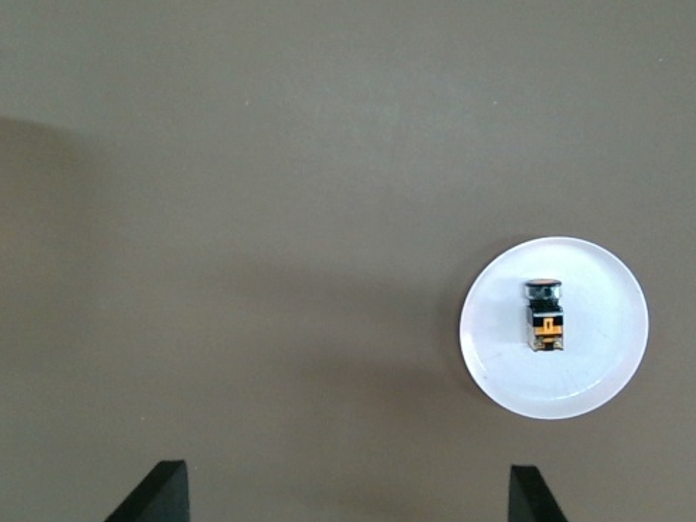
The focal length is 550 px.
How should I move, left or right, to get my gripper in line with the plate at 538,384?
I'm going with right.

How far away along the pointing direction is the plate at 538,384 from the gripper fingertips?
Close to 38.7 centimetres.

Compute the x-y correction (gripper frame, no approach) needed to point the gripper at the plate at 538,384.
Move the gripper 16.7 centimetres right and 9.3 centimetres down.

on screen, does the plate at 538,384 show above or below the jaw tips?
In the picture, the plate at 538,384 is above the jaw tips.

